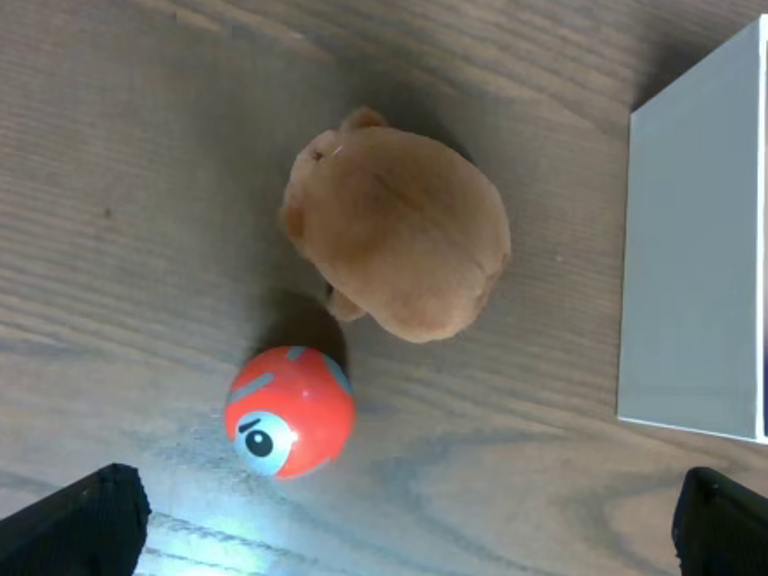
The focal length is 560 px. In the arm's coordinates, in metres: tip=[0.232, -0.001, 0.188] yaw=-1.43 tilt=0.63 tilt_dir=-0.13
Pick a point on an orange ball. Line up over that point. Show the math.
Orange ball: at (291, 409)
Where the gripper would land: (331, 426)
Error right in the image ≈ -0.017 m
Error up in the image ≈ 0.007 m
Image right, in the arm's axes = (cos(yaw), sin(yaw)) = (cos(-1.43), sin(-1.43)) = (0.140, -0.990)
Image up, in the arm's axes = (-sin(yaw), cos(yaw)) = (0.990, 0.140)
Move = error right · image right + error up · image up = -0.017 · (0.140, -0.990) + 0.007 · (0.990, 0.140) = (0.005, 0.018) m
Goal = tip + move = (0.232, -0.001) + (0.005, 0.018) = (0.237, 0.017) m
Distance to move = √(0.005² + 0.018²) = 0.019 m
Already lined up (within 0.02 m)? 0.019 < 0.02, so yes
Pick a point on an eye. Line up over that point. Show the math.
Eye: at (265, 435)
Where the gripper would land: (331, 426)
Error right in the image ≈ -0.027 m
Error up in the image ≈ -0.003 m
Image right, in the arm's axes = (cos(yaw), sin(yaw)) = (cos(-1.43), sin(-1.43)) = (0.140, -0.990)
Image up, in the arm's axes = (-sin(yaw), cos(yaw)) = (0.990, 0.140)
Move = error right · image right + error up · image up = -0.027 · (0.140, -0.990) + (-0.003) · (0.990, 0.140) = (-0.007, 0.026) m
Goal = tip + move = (0.232, -0.001) + (-0.007, 0.026) = (0.225, 0.025) m
Distance to move = √((-0.007)² + 0.026²) = 0.027 m
Already lined up (within 0.02 m)? 0.027 ≥ 0.02, so no
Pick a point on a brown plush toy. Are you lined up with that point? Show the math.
Brown plush toy: at (391, 213)
Where the gripper would land: (331, 426)
Error right in the image ≈ 0.020 m
Error up in the image ≈ 0.087 m
Image right, in the arm's axes = (cos(yaw), sin(yaw)) = (cos(-1.43), sin(-1.43)) = (0.140, -0.990)
Image up, in the arm's axes = (-sin(yaw), cos(yaw)) = (0.990, 0.140)
Move = error right · image right + error up · image up = 0.020 · (0.140, -0.990) + 0.087 · (0.990, 0.140) = (0.089, -0.008) m
Goal = tip + move = (0.232, -0.001) + (0.089, -0.008) = (0.321, -0.009) m
Distance to move = √(0.089² + (-0.008)²) = 0.089 m
Lined up (within 0.02 m)? 0.089 ≥ 0.02, so no
